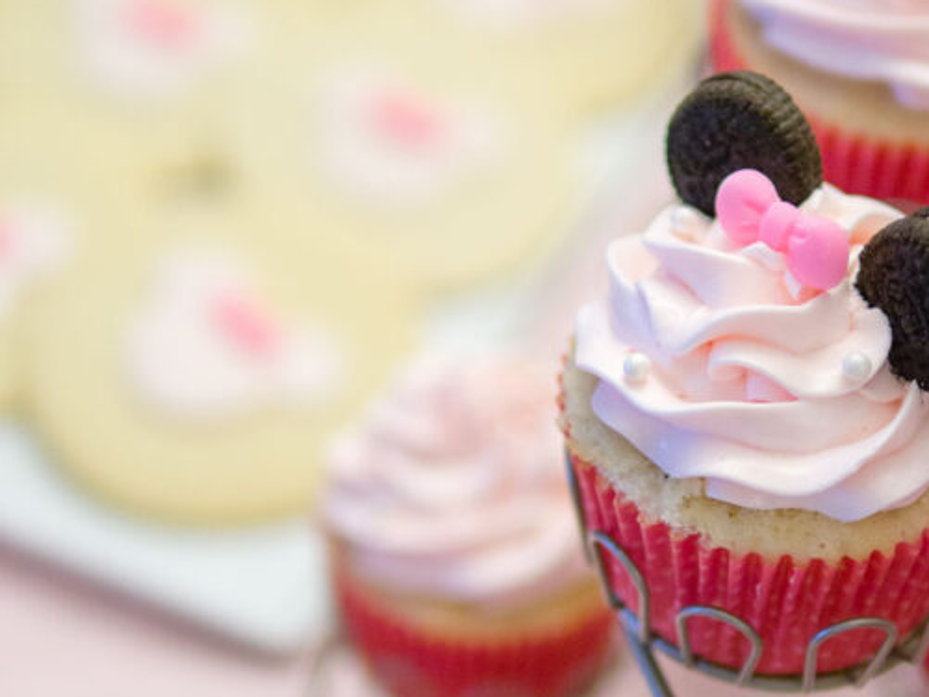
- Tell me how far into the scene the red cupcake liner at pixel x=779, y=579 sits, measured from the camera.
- About 0.482 m
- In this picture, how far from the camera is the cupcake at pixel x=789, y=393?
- About 0.473 m
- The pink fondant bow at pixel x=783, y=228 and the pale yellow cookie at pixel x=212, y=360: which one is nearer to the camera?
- The pink fondant bow
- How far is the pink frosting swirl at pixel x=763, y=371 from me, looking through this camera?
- About 0.472 m
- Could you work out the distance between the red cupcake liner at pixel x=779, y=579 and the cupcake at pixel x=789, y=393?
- About 0.030 m
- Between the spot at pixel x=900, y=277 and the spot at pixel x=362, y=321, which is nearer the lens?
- The spot at pixel x=900, y=277
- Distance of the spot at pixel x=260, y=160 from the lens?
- About 0.823 m
